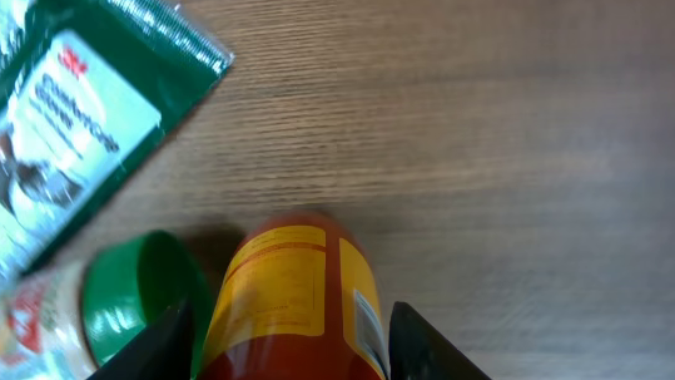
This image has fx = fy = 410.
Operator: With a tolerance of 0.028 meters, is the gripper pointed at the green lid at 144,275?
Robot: Nope
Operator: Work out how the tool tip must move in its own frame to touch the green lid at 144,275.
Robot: Left by 0.056 meters; down by 0.027 meters; forward by 0.051 meters
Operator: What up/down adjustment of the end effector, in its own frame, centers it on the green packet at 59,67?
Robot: Up by 0.037 meters
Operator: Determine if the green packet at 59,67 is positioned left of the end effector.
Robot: Yep
